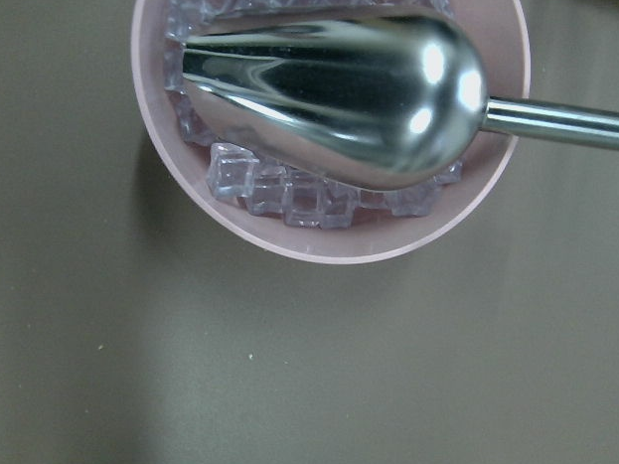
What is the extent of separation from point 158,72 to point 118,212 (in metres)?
0.111

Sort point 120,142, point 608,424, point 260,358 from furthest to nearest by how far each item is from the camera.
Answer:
1. point 608,424
2. point 260,358
3. point 120,142

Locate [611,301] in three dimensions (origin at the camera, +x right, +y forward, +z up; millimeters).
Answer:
(247, 376, -57)

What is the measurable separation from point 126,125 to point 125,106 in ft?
0.040

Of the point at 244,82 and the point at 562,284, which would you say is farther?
the point at 562,284

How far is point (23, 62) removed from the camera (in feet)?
0.939

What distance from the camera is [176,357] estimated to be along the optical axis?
314 mm

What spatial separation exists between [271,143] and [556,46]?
262 mm

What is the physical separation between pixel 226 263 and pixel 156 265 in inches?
1.81

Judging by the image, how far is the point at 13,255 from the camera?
0.292 meters

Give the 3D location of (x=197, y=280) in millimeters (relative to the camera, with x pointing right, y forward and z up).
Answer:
(-77, 313, -33)

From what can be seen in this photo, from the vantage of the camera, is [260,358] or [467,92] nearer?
[467,92]

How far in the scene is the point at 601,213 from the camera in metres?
0.369

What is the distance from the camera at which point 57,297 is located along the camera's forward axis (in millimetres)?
298

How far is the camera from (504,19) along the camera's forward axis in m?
0.250

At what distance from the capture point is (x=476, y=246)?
351 mm

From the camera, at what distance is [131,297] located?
1.005 feet

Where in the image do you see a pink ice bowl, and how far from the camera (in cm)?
(327, 244), 25.4 cm
